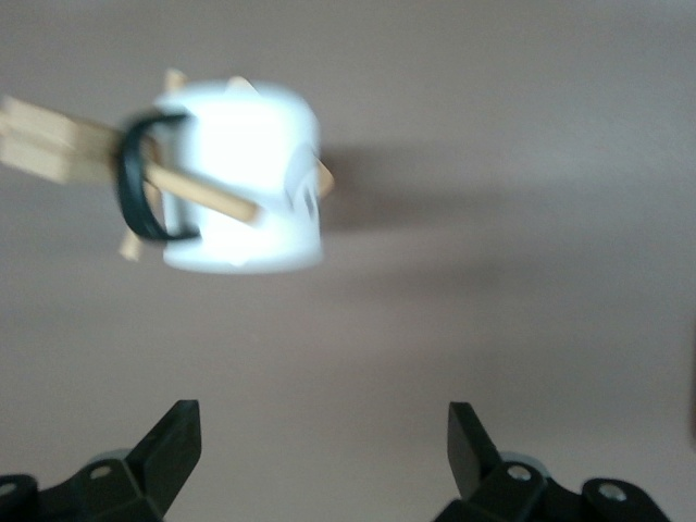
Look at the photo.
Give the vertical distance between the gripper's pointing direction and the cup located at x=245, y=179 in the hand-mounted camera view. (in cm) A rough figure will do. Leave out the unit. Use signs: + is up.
10
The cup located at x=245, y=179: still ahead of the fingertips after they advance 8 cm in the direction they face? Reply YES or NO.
NO
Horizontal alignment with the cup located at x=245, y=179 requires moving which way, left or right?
left
